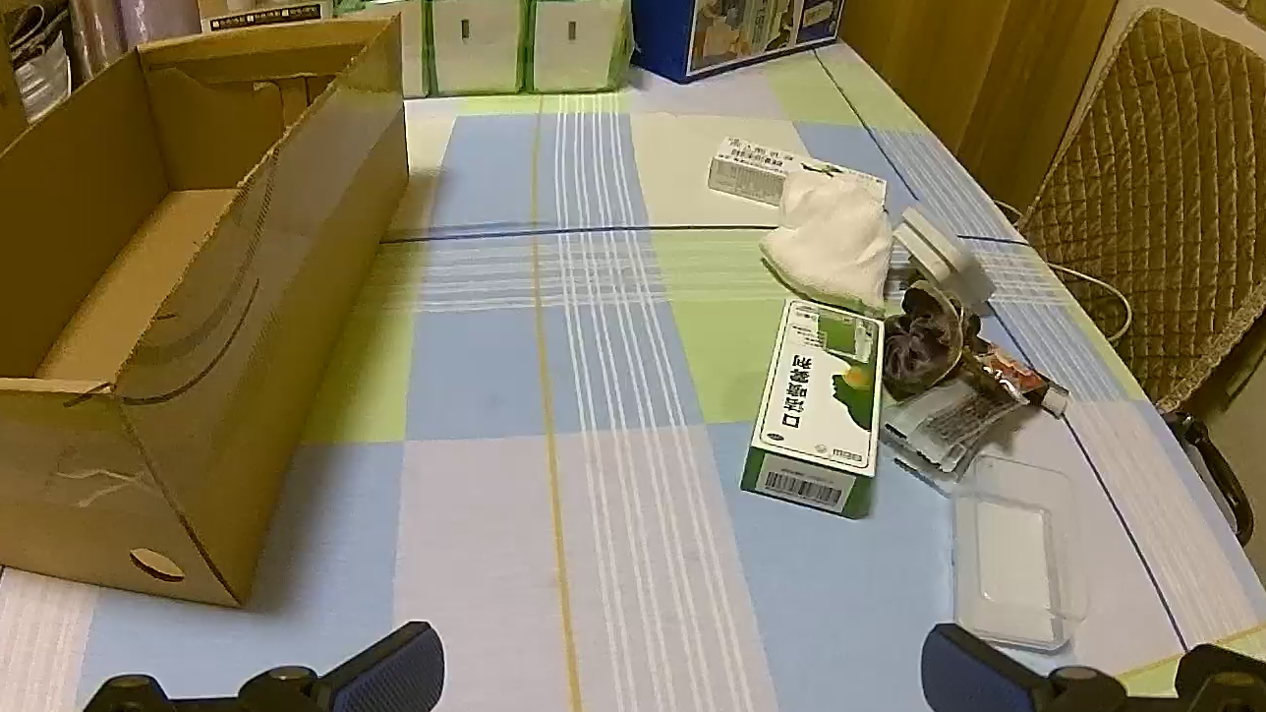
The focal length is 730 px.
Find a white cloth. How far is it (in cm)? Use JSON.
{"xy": [827, 251], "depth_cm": 43.4}
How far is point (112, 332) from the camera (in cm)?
34.7
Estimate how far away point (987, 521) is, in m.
0.346
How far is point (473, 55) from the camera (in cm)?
54.7
